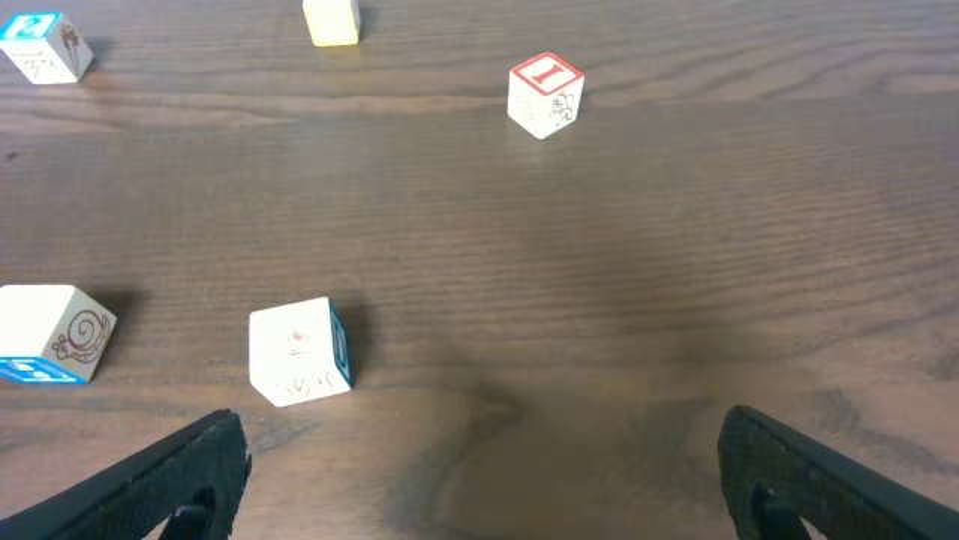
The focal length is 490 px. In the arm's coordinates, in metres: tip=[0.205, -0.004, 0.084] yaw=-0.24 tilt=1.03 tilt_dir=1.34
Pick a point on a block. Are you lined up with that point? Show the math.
Block: at (57, 324)
Going straight down, the gripper lands at: (480, 515)
Offset right in the image ≈ -0.160 m
Offset up in the image ≈ 0.060 m
Image right, in the arm's axes = (cos(yaw), sin(yaw)) = (cos(-0.24), sin(-0.24)) = (0.971, -0.238)
Image up, in the arm's axes = (-sin(yaw), cos(yaw)) = (0.238, 0.971)
Move = offset right · image right + offset up · image up = -0.160 · (0.971, -0.238) + 0.060 · (0.238, 0.971) = (-0.141, 0.096) m
New position = tip + move = (0.205, -0.004) + (-0.141, 0.096) = (0.064, 0.092) m
Length of the move = √((-0.141)² + 0.096²) = 0.171 m
Lined up (within 0.02 m)? 0.171 ≥ 0.02, so no
